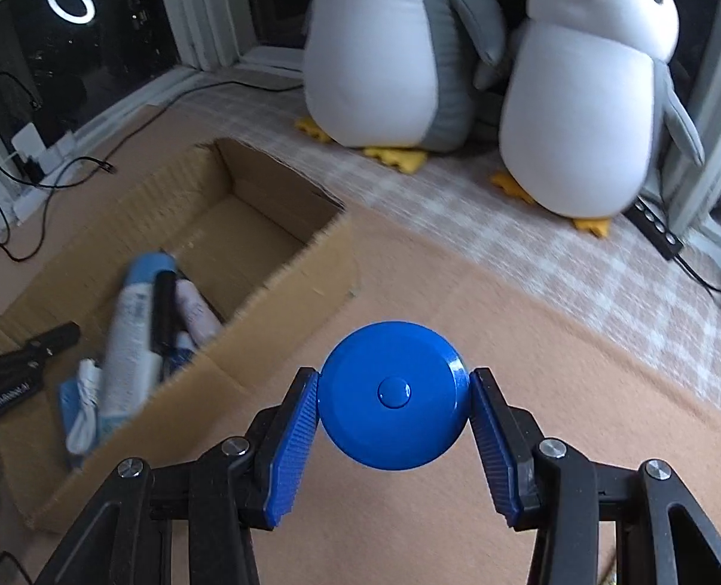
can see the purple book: No.
nearer item, pixel x=226, y=238 vs pixel x=289, y=562: pixel x=289, y=562
distant one of pixel x=595, y=262, pixel x=292, y=123: pixel x=292, y=123
depth reading for the round blue disc seen at x=391, y=396 (mm): 107
